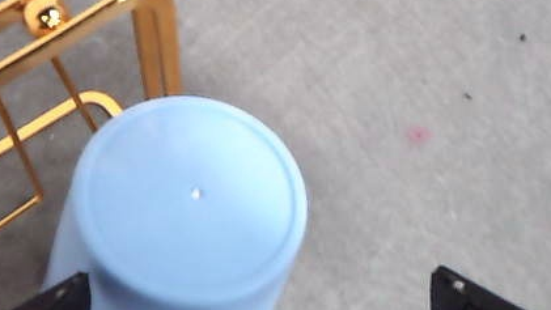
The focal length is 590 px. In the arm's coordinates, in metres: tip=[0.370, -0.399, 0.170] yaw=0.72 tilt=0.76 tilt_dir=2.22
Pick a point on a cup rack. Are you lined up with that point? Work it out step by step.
Cup rack: at (5, 12)
Where the gripper would land if it went straight down: (261, 290)
Gap right in the picture ≈ -0.055 m
Gap up in the picture ≈ 0.051 m
Picture right, in the arm's axes = (cos(yaw), sin(yaw)) = (cos(0.72), sin(0.72)) = (0.752, 0.659)
Picture up, in the arm's axes = (-sin(yaw), cos(yaw)) = (-0.659, 0.752)
Move = gap right × picture right + gap up × picture up = -0.055 × (0.752, 0.659) + 0.051 × (-0.659, 0.752) = (-0.075, 0.002) m
New position = tip + move = (0.370, -0.399) + (-0.075, 0.002) = (0.295, -0.397) m
Length of the move = √((-0.075)² + 0.002²) = 0.075 m
Lined up (within 0.02 m)? 0.075 ≥ 0.02, so no
